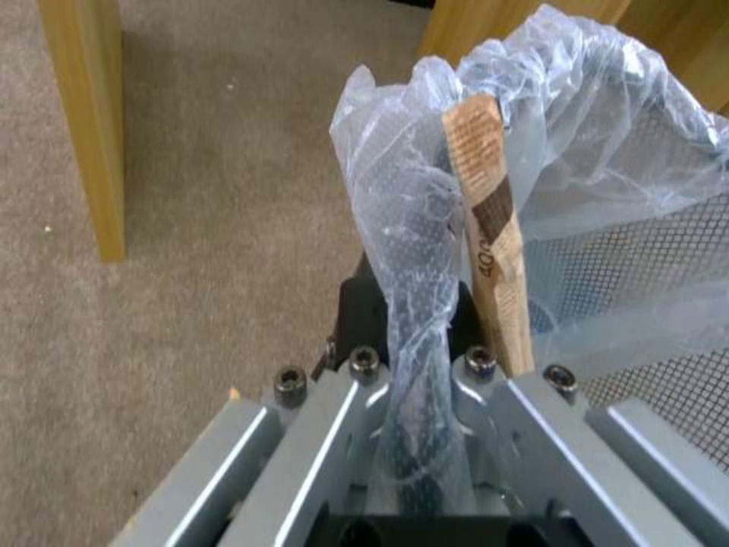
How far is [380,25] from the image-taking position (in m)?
1.012

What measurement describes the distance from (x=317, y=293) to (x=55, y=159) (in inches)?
15.09

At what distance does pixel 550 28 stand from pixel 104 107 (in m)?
0.437

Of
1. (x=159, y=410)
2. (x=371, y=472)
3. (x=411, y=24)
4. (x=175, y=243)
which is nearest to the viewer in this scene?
(x=371, y=472)

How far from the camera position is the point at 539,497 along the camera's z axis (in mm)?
77

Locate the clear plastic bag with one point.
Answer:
[414,251]

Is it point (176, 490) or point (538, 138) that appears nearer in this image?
point (176, 490)

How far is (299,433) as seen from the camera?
76 millimetres

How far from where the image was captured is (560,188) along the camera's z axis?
16.1 cm

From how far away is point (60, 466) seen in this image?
1.156ft

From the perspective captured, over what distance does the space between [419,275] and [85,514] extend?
1.320ft

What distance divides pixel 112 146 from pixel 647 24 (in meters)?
1.252

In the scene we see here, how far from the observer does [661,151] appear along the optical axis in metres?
0.156

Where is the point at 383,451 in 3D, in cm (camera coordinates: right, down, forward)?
(0.5, 3.3, 9.5)

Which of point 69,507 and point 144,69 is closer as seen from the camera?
point 69,507

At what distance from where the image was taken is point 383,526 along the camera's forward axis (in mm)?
63

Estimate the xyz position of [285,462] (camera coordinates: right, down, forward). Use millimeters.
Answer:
(-15, 26, 70)

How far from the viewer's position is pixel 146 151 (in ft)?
1.807
